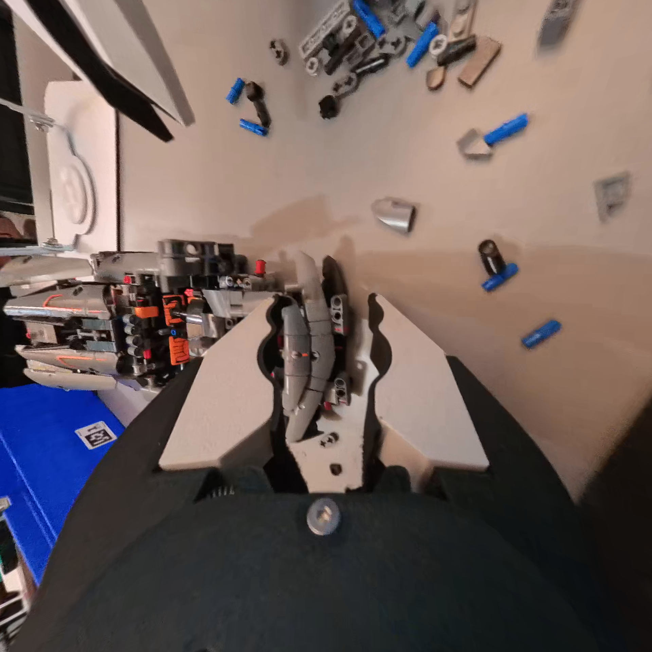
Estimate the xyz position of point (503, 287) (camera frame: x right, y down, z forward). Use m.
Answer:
(0.085, -0.018, 0.131)

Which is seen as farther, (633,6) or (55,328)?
(55,328)

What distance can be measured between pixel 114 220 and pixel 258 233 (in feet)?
0.676

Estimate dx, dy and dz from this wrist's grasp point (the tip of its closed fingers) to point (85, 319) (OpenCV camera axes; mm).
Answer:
(-178, 11, 50)

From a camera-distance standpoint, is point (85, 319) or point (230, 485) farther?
point (85, 319)

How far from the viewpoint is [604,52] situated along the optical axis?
102 mm

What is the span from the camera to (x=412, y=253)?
0.489 ft

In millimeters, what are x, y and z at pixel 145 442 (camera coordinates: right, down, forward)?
(-43, 28, 66)

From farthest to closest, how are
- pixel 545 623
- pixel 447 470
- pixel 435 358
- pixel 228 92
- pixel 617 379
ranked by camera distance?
pixel 228 92 > pixel 617 379 > pixel 435 358 > pixel 447 470 > pixel 545 623

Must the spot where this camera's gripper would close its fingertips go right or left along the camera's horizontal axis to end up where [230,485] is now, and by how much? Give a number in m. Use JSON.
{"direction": "left", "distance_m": 0.023}

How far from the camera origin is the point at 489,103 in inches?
4.79

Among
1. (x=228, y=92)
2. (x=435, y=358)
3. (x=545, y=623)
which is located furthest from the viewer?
(x=228, y=92)

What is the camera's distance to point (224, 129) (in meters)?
0.201

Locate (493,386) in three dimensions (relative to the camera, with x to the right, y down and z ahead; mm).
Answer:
(86, 31, 140)

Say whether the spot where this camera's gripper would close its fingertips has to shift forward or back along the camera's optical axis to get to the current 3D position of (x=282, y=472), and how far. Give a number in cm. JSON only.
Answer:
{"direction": "forward", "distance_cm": 6.9}

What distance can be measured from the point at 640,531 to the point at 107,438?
48.1 cm

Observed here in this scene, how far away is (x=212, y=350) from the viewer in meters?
0.095

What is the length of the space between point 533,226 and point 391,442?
11.8 centimetres

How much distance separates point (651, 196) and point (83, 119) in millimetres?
455

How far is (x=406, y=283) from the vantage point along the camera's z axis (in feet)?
0.503

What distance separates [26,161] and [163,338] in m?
1.142

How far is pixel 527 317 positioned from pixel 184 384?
146 millimetres

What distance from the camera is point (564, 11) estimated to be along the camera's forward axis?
0.329ft

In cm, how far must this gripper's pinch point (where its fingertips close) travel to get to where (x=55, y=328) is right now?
21.5

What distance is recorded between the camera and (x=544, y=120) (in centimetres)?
11.3

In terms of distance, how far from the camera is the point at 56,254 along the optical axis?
370 millimetres

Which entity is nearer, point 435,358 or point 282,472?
point 435,358
